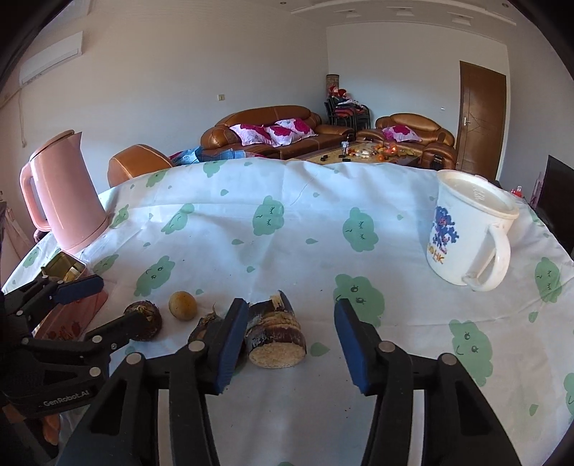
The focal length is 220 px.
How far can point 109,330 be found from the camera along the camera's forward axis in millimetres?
97

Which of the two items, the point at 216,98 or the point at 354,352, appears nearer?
the point at 354,352

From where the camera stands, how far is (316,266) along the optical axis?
0.714 ft

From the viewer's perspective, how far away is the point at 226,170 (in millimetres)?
326

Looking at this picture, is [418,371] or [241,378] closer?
[418,371]

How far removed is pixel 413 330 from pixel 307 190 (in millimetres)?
216

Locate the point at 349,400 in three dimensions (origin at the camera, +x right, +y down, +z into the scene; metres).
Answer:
(0.039, 0.099, 0.113)

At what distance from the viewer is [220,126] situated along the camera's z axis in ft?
7.285

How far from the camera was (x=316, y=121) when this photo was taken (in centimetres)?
315.4

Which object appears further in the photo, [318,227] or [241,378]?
[318,227]

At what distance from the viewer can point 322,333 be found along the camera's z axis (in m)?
0.157

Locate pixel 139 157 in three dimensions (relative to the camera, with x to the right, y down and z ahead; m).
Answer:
(-0.938, -0.560, 1.061)

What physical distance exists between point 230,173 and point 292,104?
11.820 ft

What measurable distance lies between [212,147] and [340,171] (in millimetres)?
2326

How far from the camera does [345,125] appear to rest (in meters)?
3.308

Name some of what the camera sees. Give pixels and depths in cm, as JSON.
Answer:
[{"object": "yellow fruit", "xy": [183, 304], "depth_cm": 16.6}, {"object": "mug", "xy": [463, 233], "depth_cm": 14.9}, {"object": "sugarcane chunk", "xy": [274, 335], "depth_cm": 12.3}]

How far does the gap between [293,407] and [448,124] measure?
417.3cm

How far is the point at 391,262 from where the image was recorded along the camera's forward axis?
0.708ft
